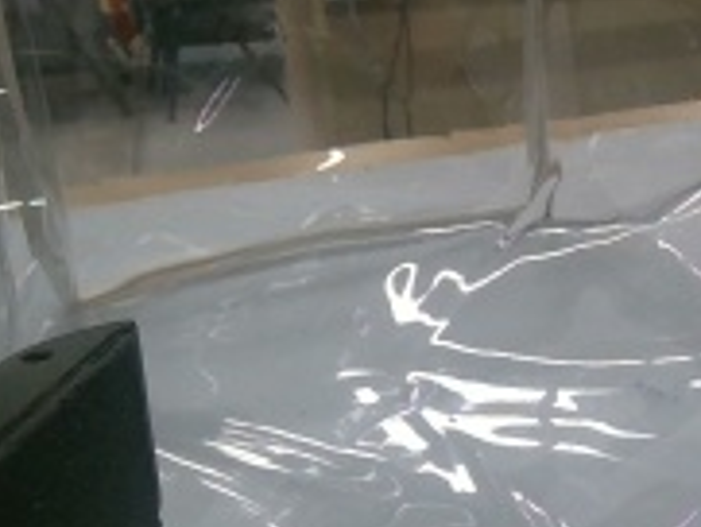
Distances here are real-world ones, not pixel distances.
**Please estimate how far the spot at [63, 490] lies from the spot at [98, 137]. Answer in a sentence.**
I get 38.8 cm.

**Please estimate how far the spot at [121, 412] lies from the spot at [594, 393]. Answer in a sentence.**
I get 19.4 cm.

**Please estimate how far the spot at [520, 277] lies from the spot at [5, 482]. Answer in a sentence.**
I get 27.7 cm.

**When you look at this picture and think about how far things are from the camera, which would you say is nearer, the spot at [5, 482] or the spot at [365, 331]? Tell me briefly.**
the spot at [5, 482]

**Am I right that the spot at [63, 490] is closer to the camera than the spot at [98, 137], or not?**
Yep.

**How far from the camera would you say the spot at [520, 277] is? Answer in a sentence.**
The camera is 32.9 cm from the spot at [520, 277].

**How far is the spot at [594, 393] from me, looking through this camera? Answer in a sentence.**
The camera is 25.4 cm from the spot at [594, 393].

**Camera-to-spot at [121, 412] range? Tell me briefly.**
About 8.8 cm.

